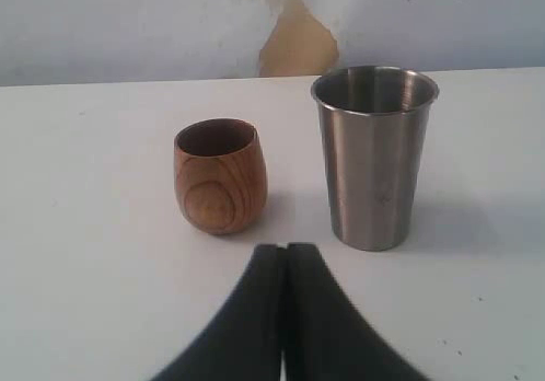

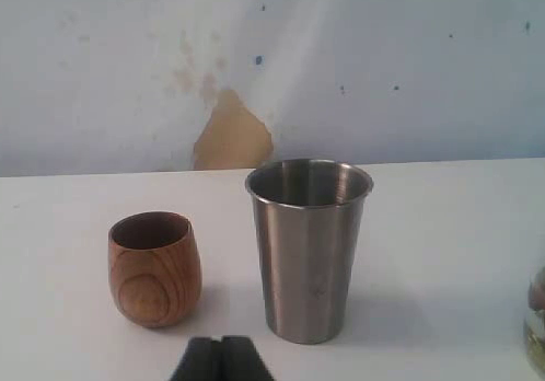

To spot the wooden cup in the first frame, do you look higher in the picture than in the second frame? Yes
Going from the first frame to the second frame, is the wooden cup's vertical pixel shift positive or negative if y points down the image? Positive
